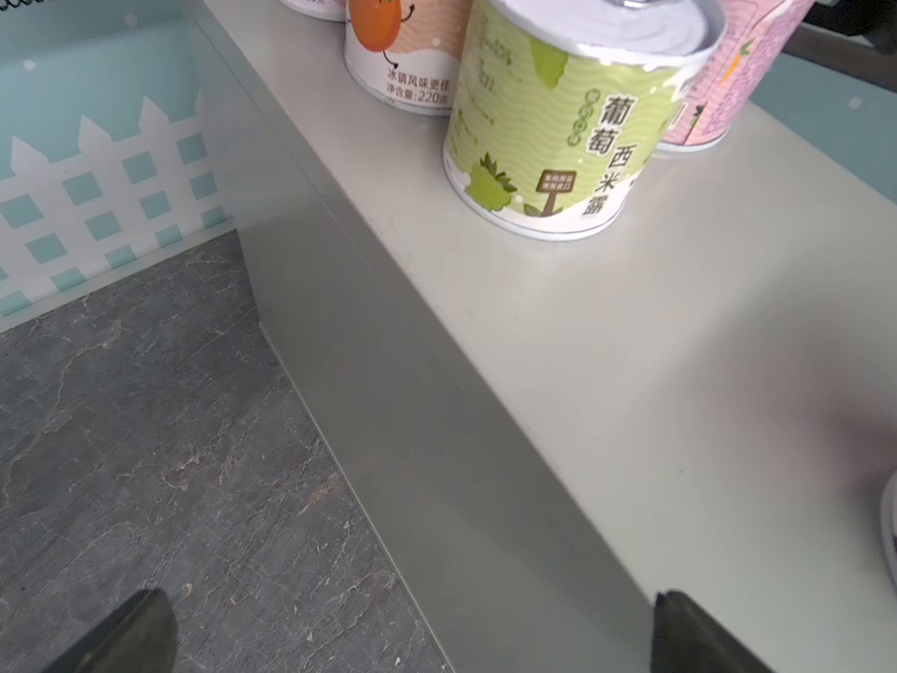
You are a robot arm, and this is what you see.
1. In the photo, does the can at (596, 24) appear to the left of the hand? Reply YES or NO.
NO
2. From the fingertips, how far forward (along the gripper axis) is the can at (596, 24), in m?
0.099
